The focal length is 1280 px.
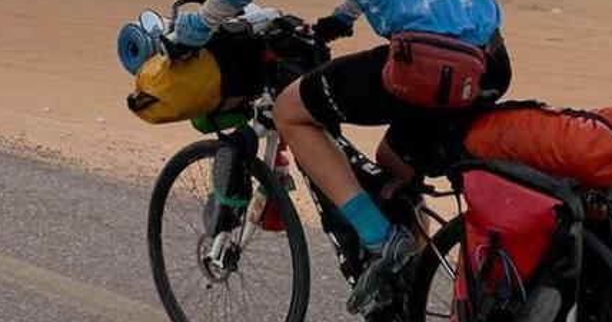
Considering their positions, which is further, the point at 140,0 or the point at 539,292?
the point at 140,0

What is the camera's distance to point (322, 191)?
4.34 meters

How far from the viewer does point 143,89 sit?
4724mm

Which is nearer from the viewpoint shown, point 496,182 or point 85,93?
point 496,182

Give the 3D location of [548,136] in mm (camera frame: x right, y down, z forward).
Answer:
(699, -71, 3706)

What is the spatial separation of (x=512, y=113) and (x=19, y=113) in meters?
9.62

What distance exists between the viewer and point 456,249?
13.5 feet

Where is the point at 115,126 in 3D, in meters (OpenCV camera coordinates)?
(-1.80, -0.32, 12.00)

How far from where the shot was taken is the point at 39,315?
542 cm

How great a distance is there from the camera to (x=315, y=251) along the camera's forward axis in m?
6.37

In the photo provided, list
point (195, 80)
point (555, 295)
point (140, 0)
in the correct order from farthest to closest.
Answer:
1. point (140, 0)
2. point (195, 80)
3. point (555, 295)

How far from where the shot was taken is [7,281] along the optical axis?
19.2 feet

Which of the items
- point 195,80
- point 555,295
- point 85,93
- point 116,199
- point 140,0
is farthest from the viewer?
point 140,0

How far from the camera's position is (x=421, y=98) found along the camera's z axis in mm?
3844

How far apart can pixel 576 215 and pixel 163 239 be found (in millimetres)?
2170

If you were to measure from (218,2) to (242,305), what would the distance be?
1359 mm

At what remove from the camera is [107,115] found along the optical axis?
43.0ft

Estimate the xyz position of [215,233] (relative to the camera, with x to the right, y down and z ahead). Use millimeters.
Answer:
(-353, 283, 4980)

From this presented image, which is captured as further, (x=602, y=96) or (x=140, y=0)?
(x=140, y=0)

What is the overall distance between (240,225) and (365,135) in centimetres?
651

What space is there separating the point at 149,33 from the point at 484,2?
1.32m

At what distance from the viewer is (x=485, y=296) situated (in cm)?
379

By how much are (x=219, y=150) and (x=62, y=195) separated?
276 cm
